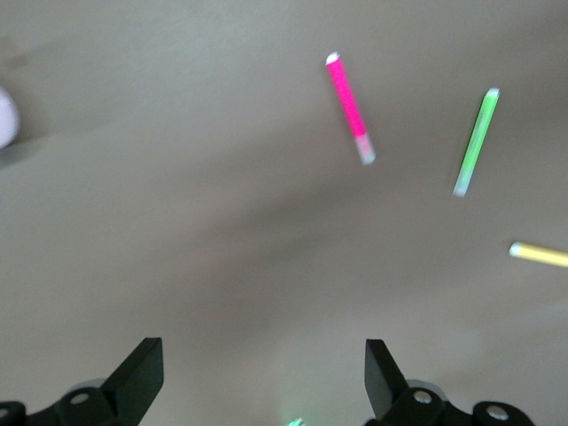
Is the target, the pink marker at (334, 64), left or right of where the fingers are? Right.
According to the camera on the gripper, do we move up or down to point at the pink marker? Up.
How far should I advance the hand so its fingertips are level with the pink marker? 23.7 cm.
